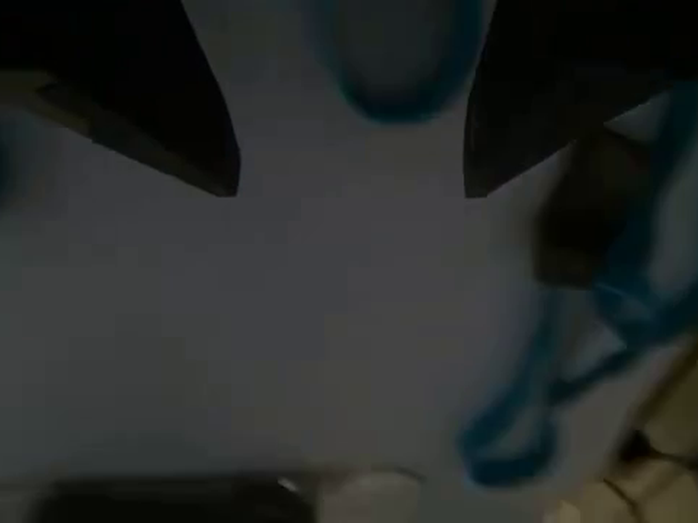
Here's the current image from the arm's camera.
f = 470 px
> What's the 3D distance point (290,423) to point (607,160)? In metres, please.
About 0.174 m, straight-line.
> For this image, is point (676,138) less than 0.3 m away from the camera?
Yes.
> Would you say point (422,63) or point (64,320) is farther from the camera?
Point (64,320), I'd say.
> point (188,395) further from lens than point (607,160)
Yes.
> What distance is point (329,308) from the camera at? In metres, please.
The camera is 0.185 m from point (329,308).
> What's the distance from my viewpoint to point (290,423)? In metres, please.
Around 0.225 m.
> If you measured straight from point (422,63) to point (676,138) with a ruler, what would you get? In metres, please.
It comes to 0.085 m.
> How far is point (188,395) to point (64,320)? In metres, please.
0.058 m or so.
